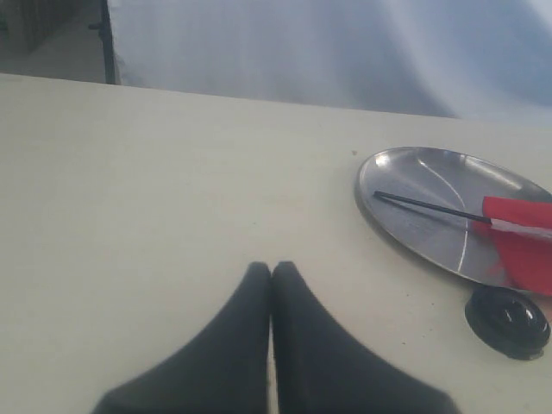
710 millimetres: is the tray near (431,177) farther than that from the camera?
No
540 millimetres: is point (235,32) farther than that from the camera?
Yes
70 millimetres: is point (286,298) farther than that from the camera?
Yes
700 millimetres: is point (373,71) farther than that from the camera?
Yes
